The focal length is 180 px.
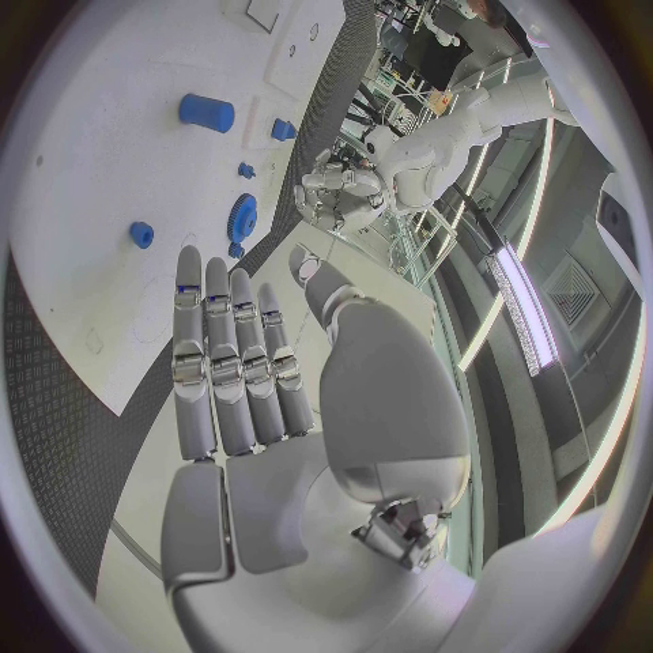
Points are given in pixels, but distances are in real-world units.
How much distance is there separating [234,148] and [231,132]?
0.77 inches

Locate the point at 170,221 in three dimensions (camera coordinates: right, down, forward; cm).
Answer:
(-13.1, -7.4, 11.9)

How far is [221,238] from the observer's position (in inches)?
8.63

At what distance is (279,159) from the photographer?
0.858 ft

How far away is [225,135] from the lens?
127 mm

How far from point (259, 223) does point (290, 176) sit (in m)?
0.130

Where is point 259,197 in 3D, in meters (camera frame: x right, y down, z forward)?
(-0.102, -0.173, 0.271)

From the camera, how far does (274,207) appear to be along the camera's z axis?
1.165ft

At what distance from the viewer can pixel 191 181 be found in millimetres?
120

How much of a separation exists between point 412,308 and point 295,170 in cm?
111.6

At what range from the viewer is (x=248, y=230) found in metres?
0.248

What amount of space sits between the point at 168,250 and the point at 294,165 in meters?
0.329

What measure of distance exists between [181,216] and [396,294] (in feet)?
4.196

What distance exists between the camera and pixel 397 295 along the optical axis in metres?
1.215

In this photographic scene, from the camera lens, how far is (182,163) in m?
0.101

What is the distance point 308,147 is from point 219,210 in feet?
0.999

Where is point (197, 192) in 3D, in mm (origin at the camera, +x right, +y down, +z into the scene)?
(-118, -103, 136)

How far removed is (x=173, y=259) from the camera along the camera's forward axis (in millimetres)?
146
